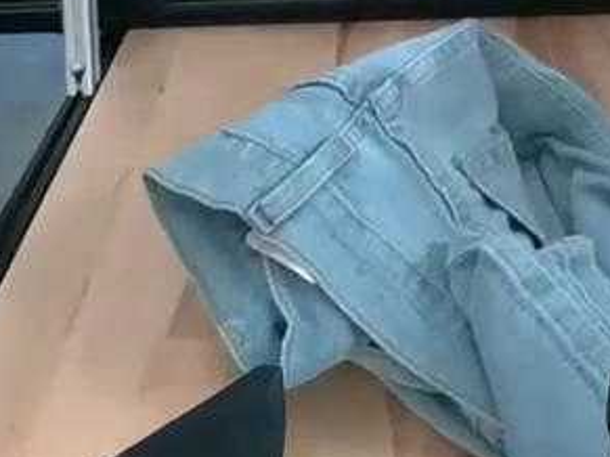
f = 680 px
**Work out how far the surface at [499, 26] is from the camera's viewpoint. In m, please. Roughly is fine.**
Close to 0.60 m.

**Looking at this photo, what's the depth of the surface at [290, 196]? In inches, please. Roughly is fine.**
Maybe 12 in.

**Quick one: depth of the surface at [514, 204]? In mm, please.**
Maybe 346 mm.

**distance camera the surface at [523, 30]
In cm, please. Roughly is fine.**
The depth is 59 cm.

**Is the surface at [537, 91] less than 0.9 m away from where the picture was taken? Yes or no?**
Yes

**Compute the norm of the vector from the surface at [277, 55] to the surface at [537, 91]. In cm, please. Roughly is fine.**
The distance is about 27 cm.

